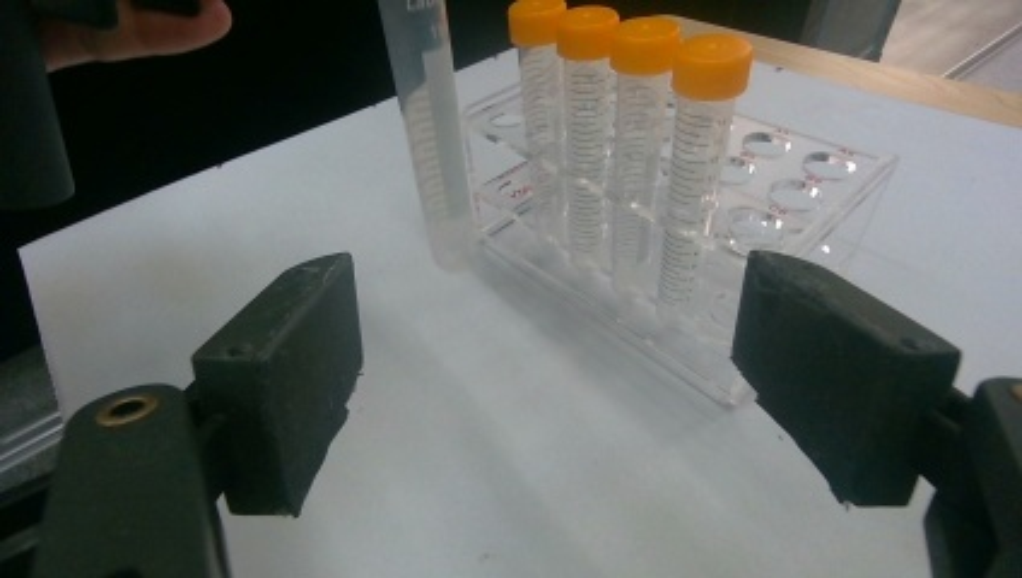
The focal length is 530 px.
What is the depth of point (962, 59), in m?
1.883
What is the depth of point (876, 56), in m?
1.685
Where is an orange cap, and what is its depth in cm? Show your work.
Position in the image: (714, 54)
Opposite edges: (676, 67), (750, 67)
Size in the image = 750 − 676 = 74 px
Real size ≈ 1.9 cm
Distance from the camera = focal length × real size / size in the image = 530 × 1.9 / 74 = 13.6 cm
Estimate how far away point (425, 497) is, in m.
0.187
